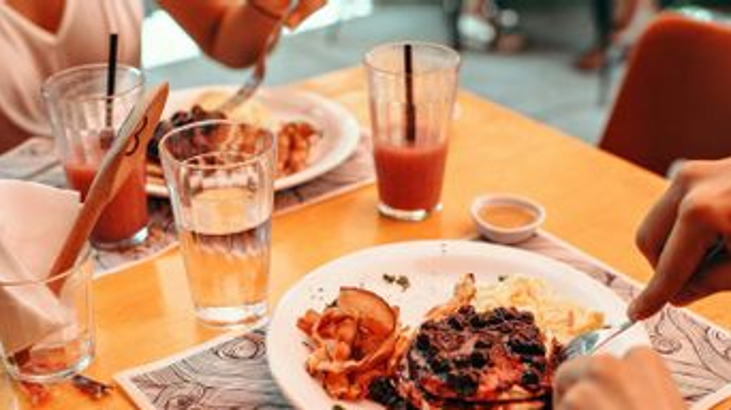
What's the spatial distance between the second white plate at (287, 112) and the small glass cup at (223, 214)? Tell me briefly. Estimated: 31.6cm.
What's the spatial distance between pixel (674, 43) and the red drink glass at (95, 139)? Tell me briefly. Estimated: 58.8cm.
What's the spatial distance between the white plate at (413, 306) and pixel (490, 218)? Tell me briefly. Estimated: 13.9cm.
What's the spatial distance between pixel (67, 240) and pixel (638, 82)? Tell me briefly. Estimated: 66.9cm.
